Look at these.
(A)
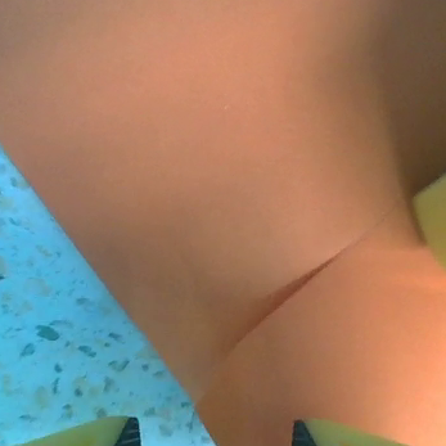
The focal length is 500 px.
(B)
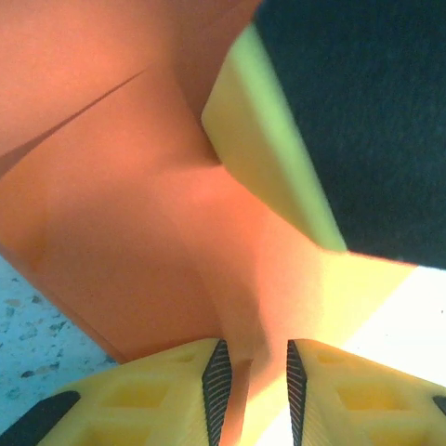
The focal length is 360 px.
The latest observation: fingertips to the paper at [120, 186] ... 0.029 metres to the left, 0.045 metres up, 0.004 metres forward.
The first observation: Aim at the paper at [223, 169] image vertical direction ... Up.
